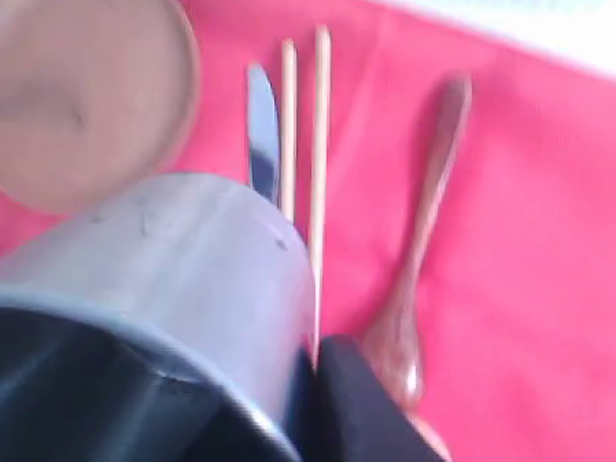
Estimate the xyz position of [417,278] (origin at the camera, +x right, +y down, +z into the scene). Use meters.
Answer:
(0.057, 0.025, 0.351)

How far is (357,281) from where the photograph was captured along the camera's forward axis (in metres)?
0.36

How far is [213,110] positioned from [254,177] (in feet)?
0.15

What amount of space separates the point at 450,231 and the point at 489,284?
0.03m

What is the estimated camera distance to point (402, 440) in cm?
8.4

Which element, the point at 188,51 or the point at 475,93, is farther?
the point at 188,51

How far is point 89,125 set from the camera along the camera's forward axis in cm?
39.0

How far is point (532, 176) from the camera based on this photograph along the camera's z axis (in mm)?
341

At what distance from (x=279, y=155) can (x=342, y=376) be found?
0.28 m

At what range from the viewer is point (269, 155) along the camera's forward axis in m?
0.37

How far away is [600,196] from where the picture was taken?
0.33 metres

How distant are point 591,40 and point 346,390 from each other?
310mm

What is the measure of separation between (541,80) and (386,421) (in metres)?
0.29

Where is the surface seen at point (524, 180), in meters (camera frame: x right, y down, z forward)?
(0.109, -0.026, 0.342)

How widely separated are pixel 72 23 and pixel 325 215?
0.19 m

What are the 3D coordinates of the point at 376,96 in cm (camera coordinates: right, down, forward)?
(3.7, -7.2, 35.9)

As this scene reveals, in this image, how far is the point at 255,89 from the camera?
0.37 metres

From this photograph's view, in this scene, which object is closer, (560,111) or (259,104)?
(560,111)

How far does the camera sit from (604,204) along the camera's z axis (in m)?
0.33

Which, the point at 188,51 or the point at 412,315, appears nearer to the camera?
the point at 412,315

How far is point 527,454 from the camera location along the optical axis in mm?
338
